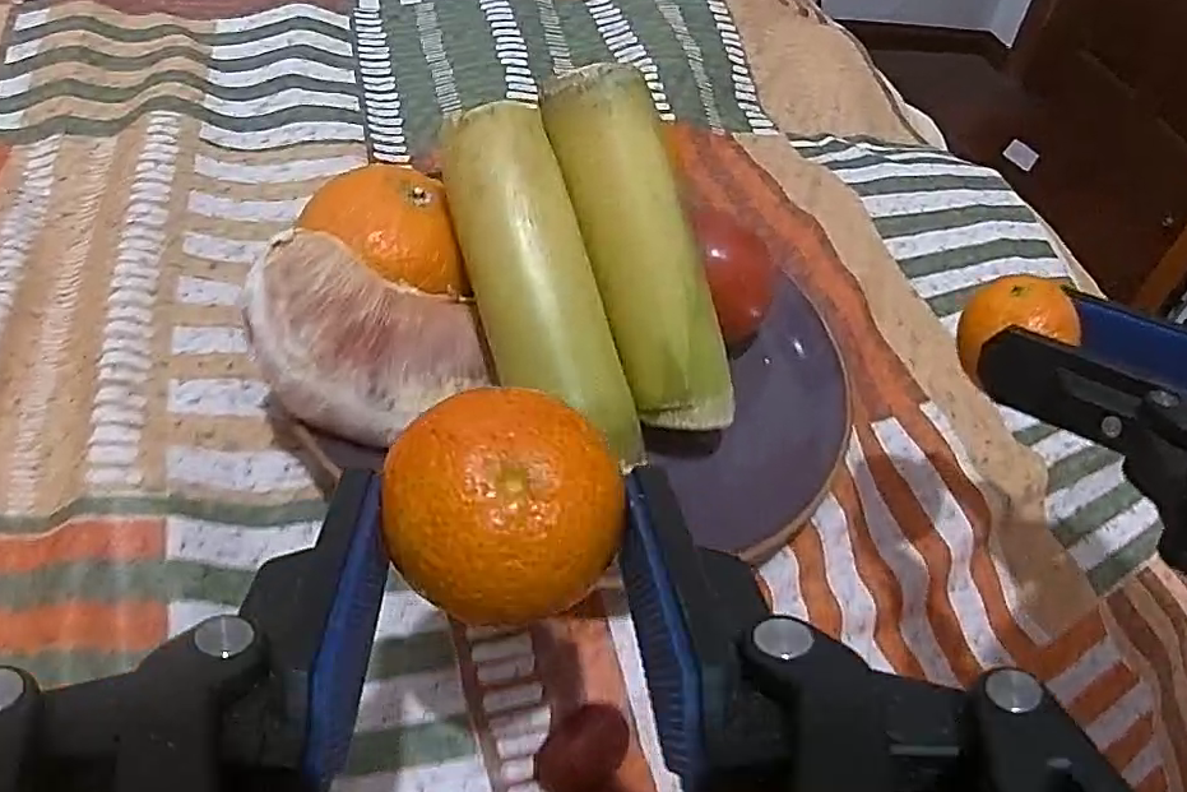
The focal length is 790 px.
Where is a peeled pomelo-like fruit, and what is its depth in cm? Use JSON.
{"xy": [353, 351], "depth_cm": 20.2}
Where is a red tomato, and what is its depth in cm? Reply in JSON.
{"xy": [736, 259], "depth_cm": 25.5}
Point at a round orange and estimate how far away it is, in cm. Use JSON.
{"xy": [502, 484], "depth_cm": 10.4}
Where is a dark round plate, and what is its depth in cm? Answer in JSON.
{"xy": [750, 484], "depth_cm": 22.5}
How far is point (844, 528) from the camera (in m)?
0.223
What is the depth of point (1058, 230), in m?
1.389
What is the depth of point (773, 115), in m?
0.410
